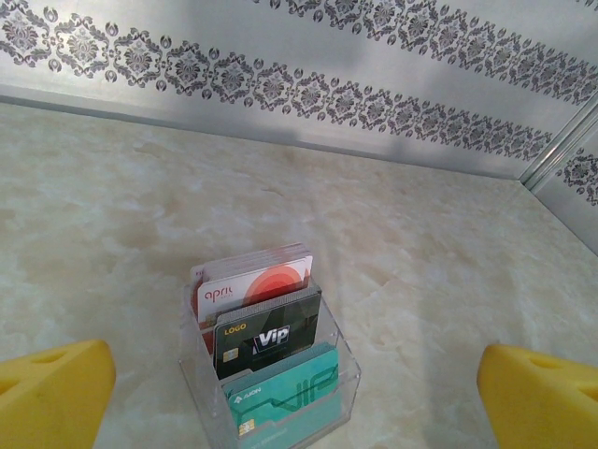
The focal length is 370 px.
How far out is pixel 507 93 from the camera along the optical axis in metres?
0.647

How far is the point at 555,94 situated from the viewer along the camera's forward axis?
68.1cm

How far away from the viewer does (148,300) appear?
0.990 feet

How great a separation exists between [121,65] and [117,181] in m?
0.166

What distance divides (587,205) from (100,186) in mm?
867

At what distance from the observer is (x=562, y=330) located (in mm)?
457

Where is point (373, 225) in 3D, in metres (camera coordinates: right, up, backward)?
(0.106, 0.002, -0.484)

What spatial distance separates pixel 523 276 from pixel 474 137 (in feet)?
0.998

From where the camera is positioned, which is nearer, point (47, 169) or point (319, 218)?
point (47, 169)

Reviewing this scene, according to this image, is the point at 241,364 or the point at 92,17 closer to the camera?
the point at 241,364

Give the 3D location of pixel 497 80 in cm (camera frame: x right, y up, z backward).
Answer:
(35.0, 25.0, -62.2)

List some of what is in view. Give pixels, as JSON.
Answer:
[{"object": "clear stand", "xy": [348, 373]}]

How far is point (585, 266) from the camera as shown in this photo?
60.3 cm

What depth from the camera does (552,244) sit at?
62.1cm

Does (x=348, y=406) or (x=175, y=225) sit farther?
(x=175, y=225)

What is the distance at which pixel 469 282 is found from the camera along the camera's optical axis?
465 millimetres

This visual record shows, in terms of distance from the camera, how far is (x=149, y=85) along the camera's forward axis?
0.475 meters

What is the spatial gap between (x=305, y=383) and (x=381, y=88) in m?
0.475
